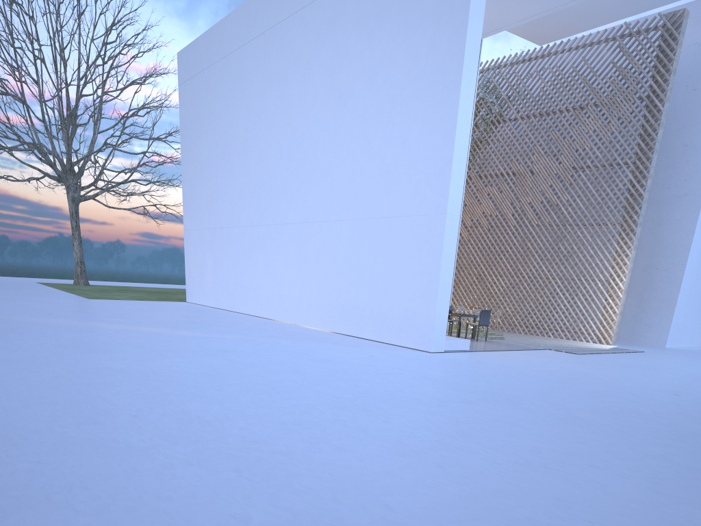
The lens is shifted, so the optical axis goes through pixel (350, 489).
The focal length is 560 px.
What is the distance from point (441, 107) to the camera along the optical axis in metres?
5.55

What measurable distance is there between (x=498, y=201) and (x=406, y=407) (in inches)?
304

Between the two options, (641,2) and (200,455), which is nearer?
(200,455)

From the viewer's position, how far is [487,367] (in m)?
5.41

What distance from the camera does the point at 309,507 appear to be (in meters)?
1.90

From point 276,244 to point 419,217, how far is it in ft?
10.6

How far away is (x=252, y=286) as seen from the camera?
30.8ft

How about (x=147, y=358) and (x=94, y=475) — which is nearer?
(x=94, y=475)

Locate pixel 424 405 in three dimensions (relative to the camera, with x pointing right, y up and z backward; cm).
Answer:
(47, 54, -358)

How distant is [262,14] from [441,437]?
326 inches

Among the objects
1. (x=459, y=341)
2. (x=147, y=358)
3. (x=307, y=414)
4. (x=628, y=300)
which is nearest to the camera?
(x=307, y=414)

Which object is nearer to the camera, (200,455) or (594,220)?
(200,455)

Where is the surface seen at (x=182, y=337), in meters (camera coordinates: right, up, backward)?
(-1.81, 1.63, -6.06)

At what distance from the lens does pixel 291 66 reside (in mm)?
7512

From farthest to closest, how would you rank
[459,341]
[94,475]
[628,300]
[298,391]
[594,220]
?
[628,300] → [594,220] → [459,341] → [298,391] → [94,475]

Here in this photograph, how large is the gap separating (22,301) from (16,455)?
8864 millimetres

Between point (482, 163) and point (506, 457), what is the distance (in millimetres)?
9016

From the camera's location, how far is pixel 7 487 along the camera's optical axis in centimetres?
190

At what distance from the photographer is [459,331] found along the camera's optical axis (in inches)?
309

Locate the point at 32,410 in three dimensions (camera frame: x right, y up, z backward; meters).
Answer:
(-1.61, 0.40, -2.85)

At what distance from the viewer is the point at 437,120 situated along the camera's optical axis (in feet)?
18.5

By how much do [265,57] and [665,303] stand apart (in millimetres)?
6955

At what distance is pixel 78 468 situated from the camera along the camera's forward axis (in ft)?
6.91
